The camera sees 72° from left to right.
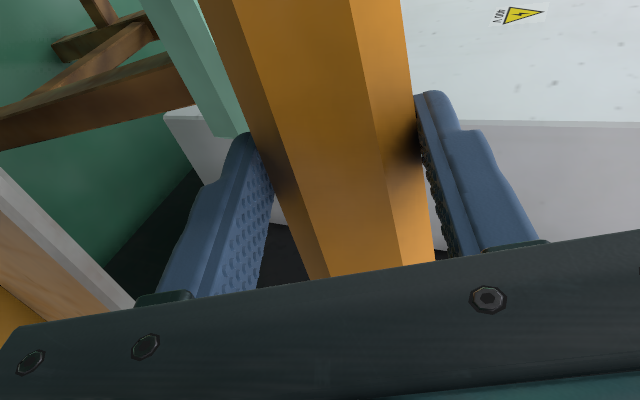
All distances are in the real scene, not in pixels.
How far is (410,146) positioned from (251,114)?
0.05 meters

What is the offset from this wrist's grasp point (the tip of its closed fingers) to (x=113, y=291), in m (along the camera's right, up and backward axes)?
(-0.131, -0.076, -0.113)

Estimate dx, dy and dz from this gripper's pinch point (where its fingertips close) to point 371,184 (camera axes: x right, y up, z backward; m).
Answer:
(0.008, -0.017, 0.019)

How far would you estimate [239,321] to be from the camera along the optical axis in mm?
66

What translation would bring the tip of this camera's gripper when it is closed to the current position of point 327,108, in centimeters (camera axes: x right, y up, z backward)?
(-0.5, 0.3, 3.4)

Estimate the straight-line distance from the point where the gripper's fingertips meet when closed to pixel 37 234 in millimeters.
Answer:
172

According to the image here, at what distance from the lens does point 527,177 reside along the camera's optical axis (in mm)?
490

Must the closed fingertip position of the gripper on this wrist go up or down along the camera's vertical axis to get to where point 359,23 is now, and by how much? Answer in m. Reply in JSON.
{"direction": "up", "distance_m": 0.021}

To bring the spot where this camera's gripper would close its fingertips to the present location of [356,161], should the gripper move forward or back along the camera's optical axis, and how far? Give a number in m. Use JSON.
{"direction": "back", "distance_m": 0.024}

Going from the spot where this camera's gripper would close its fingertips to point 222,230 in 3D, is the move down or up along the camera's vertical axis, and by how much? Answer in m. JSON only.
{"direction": "down", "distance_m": 0.029}

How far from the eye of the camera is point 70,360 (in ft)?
0.23

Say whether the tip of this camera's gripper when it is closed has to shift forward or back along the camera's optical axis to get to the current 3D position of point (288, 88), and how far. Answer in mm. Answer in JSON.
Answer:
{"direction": "back", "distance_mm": 37}

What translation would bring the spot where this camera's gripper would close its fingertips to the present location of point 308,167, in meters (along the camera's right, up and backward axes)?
(-0.010, -0.012, 0.022)

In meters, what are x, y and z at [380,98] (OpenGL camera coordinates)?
(0.016, 0.027, -0.118)

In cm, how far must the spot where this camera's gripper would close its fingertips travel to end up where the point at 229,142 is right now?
55.5

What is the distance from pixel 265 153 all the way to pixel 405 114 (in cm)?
4.4

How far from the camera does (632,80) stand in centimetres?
44.2

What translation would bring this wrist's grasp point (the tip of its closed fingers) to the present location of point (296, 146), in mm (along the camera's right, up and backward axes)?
(-14, -6, 26)

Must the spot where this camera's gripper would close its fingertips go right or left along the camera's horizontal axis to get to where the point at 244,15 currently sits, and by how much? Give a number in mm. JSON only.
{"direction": "left", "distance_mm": 25}

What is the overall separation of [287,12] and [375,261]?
0.285 ft
